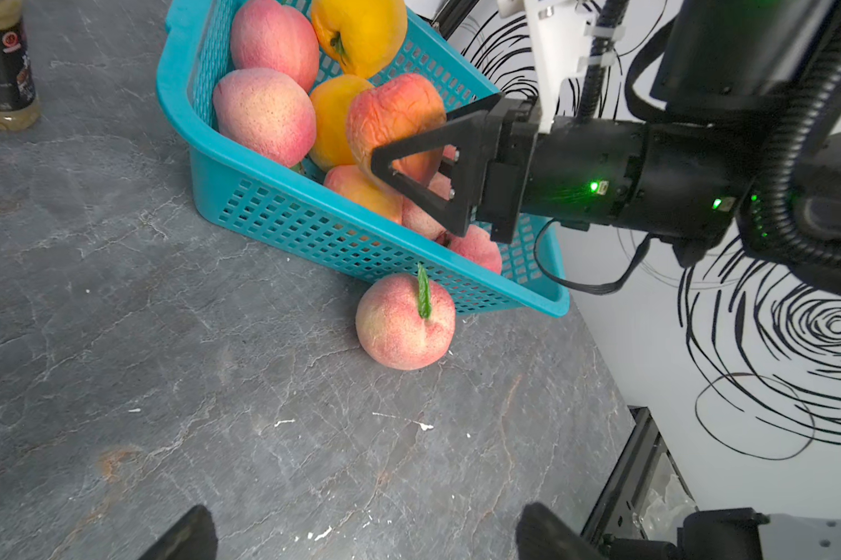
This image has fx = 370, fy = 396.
- Measure the gap from the fingertips to the basket at (x=291, y=220). Give it in cm.
- 19.7 cm
